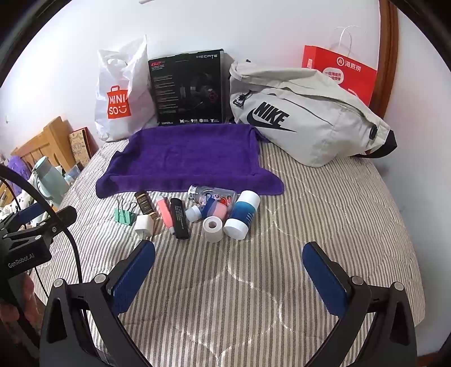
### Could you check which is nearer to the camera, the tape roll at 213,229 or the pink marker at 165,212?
The tape roll.

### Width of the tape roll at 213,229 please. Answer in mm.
28 millimetres.

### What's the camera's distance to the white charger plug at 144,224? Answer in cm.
25.1 centimetres.

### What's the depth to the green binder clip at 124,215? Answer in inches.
11.0 inches.

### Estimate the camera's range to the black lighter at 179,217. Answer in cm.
27.6 centimetres.

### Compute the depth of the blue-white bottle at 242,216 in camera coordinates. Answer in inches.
10.0 inches.

